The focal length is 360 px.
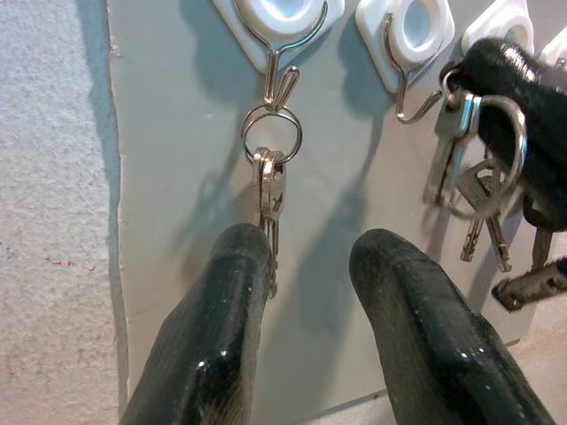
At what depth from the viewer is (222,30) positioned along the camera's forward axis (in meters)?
0.118

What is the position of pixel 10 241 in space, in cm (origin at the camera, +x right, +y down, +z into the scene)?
(-9.0, 0.9, 11.5)

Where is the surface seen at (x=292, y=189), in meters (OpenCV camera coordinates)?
(0.002, -0.010, 0.147)

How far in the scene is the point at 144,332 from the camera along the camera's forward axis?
14.2 centimetres

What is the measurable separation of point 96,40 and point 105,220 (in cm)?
5.7

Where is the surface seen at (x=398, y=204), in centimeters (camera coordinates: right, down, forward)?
(5.5, -0.5, 17.8)

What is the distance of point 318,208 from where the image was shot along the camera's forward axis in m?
0.157

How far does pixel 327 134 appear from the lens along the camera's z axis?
0.147 meters

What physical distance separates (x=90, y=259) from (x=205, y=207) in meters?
0.044

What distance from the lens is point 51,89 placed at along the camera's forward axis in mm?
107

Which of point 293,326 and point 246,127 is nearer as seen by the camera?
point 246,127

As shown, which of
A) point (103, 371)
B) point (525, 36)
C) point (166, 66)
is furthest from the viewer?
point (525, 36)

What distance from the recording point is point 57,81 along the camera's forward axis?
0.351 ft

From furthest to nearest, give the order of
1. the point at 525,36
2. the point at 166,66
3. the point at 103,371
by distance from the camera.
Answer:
the point at 525,36, the point at 103,371, the point at 166,66

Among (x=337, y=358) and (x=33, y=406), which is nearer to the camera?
(x=33, y=406)

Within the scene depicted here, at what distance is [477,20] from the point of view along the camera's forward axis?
15.9cm

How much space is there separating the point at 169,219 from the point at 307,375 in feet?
0.366

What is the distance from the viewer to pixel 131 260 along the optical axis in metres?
0.131

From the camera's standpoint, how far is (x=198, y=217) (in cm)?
13.5

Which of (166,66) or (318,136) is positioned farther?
(318,136)

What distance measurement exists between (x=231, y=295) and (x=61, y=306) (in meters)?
0.094

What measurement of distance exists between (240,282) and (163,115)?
3.03 inches

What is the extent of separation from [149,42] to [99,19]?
1.5 cm
